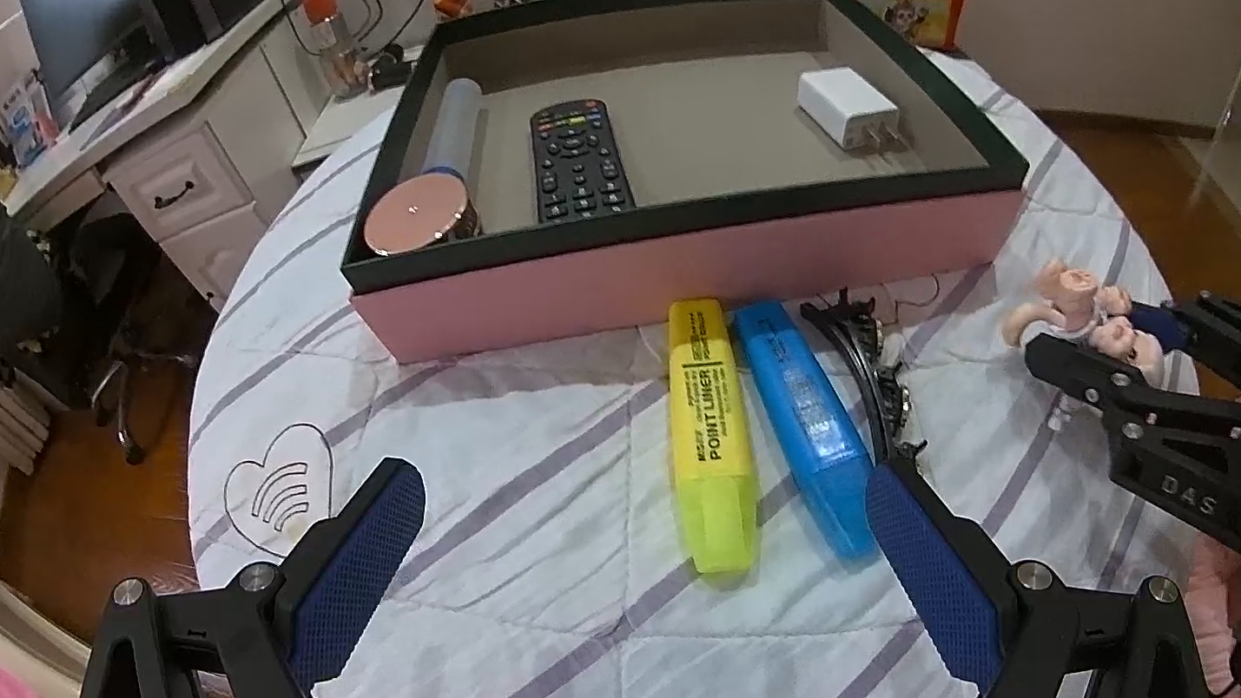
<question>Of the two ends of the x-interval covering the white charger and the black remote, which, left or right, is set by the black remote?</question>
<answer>Left.</answer>
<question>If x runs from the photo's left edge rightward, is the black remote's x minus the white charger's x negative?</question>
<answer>Yes.</answer>
